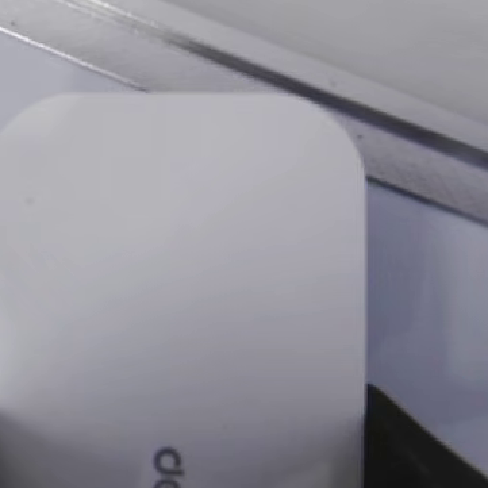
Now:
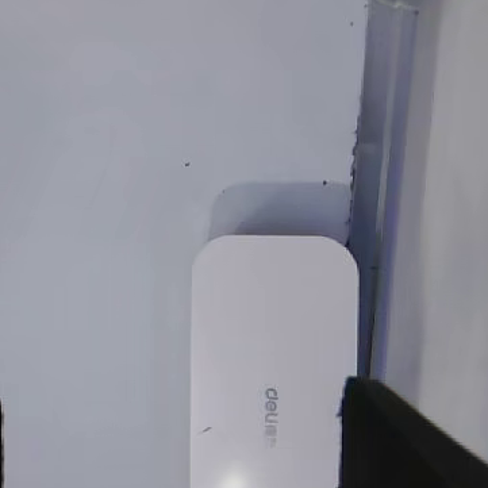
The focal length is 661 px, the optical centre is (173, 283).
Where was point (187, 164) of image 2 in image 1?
out of view
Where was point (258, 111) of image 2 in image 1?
out of view
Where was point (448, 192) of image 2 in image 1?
out of view
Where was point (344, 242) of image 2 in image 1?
out of view
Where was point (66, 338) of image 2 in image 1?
out of view
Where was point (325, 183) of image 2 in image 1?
out of view
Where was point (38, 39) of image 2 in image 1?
out of view
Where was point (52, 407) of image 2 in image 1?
out of view
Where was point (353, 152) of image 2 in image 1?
out of view
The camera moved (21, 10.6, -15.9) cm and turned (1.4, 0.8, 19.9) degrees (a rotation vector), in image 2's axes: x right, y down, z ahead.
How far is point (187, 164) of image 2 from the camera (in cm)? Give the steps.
In image 1: out of view, so can't triangulate
Depth by eye ≈ 27.2 cm
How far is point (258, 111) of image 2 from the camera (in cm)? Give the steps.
In image 1: out of view, so can't triangulate
Depth by eye ≈ 26.4 cm
